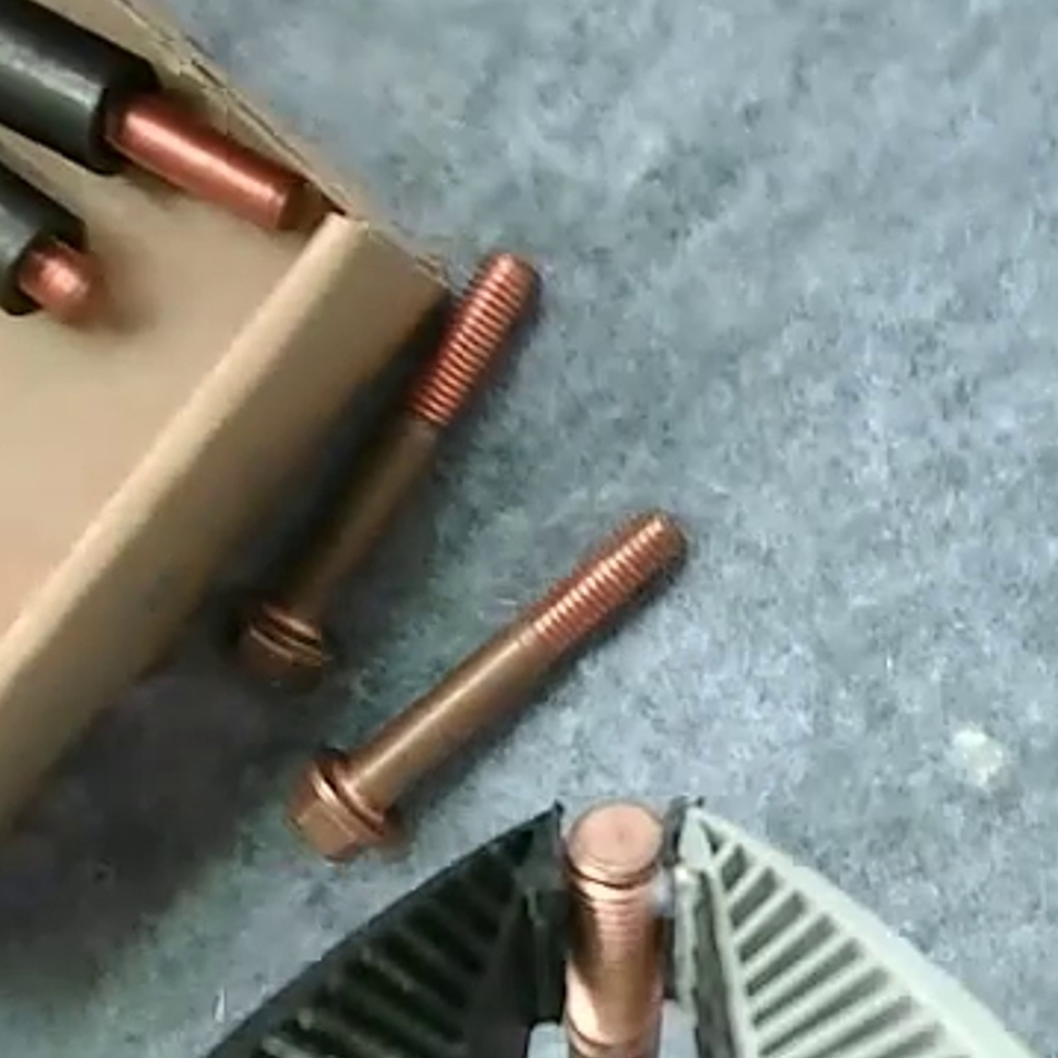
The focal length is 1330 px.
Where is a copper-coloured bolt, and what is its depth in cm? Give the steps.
Position in the image: (281, 646)
Endpoints: (267, 677), (509, 255)
Size in pixels = √((509 − 267)² + (677 − 255)²) = 486 px
True size ≈ 7.4 cm
Depth = focal length × true size / size in pixels = 1330 × 7.4 / 486 = 20.3 cm
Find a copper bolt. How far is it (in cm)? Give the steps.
Position in the image: (346, 794)
Endpoints: (308, 841), (650, 513)
Size in pixels = √((650 − 308)² + (841 − 513)²) = 474 px
True size ≈ 7.3 cm
Depth = focal length × true size / size in pixels = 1330 × 7.3 / 474 = 20.5 cm
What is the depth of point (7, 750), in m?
0.188
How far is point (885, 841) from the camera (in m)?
0.217
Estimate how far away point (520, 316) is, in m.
0.207
